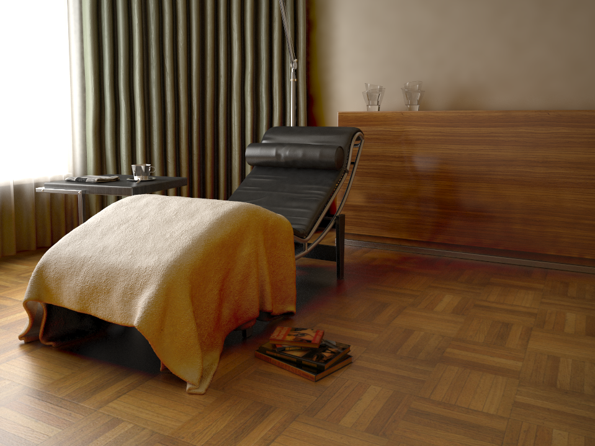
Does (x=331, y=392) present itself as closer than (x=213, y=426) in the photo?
No

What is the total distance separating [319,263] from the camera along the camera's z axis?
323 centimetres

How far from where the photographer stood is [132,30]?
3.52 metres

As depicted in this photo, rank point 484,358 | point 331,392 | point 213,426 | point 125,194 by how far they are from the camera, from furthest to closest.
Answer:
point 125,194
point 484,358
point 331,392
point 213,426

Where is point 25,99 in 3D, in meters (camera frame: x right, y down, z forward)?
(-1.61, -0.73, 3.19)

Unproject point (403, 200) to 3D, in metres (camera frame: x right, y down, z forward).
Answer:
(0.67, -0.15, 3.48)

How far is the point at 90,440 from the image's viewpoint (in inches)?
58.0

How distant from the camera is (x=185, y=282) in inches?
69.8

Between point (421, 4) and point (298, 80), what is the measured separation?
1000 mm

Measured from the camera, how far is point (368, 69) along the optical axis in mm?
3897

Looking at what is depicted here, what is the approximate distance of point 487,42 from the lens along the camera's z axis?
3.49 metres

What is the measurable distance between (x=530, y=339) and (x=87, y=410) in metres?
1.58

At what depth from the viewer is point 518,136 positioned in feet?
10.2

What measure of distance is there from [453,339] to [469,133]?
1517 millimetres

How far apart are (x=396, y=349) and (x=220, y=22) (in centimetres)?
264

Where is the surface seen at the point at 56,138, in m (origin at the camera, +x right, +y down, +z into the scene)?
(-1.53, -0.53, 3.43)

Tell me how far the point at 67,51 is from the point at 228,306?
2.32 metres

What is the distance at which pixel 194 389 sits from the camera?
5.63ft

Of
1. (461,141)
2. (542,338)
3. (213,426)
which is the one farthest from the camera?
(461,141)

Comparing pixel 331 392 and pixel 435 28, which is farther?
pixel 435 28

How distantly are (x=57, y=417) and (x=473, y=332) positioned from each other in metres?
1.50

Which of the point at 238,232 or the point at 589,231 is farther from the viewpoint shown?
the point at 589,231

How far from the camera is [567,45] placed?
329cm
